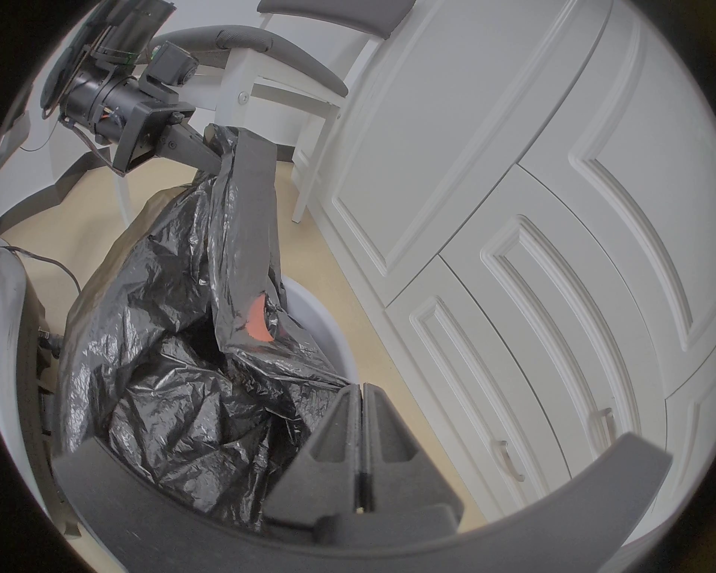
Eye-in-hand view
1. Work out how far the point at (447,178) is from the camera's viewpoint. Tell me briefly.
Somewhere near 10.7 inches.
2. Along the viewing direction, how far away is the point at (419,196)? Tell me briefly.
Approximately 12.5 inches.
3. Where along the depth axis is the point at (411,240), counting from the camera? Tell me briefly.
Looks like 13.8 inches.
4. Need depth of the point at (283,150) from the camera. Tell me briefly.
It's 33.8 inches away.
